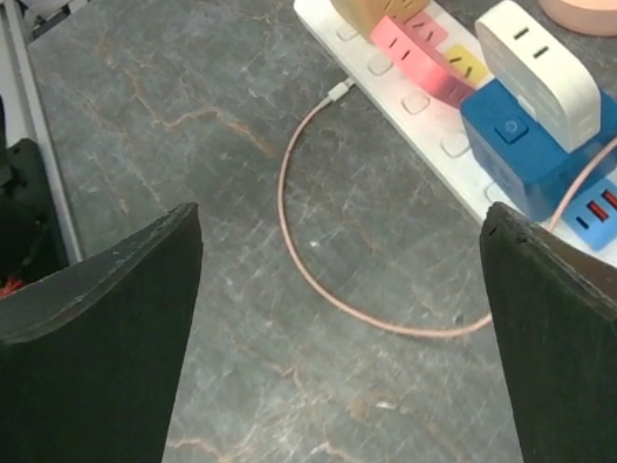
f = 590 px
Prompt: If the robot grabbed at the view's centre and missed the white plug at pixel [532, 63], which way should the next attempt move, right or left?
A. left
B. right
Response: B.

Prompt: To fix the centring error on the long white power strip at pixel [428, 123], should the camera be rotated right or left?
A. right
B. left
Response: A.

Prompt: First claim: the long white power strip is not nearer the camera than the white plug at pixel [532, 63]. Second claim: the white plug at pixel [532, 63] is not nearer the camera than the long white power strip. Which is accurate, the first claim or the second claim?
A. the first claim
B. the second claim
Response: A.

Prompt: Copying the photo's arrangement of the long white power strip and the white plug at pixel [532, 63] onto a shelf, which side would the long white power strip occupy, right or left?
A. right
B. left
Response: B.

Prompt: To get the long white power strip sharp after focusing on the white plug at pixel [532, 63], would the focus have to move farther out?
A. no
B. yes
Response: B.

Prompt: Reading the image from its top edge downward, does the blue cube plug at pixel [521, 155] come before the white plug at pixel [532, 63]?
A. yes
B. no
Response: B.

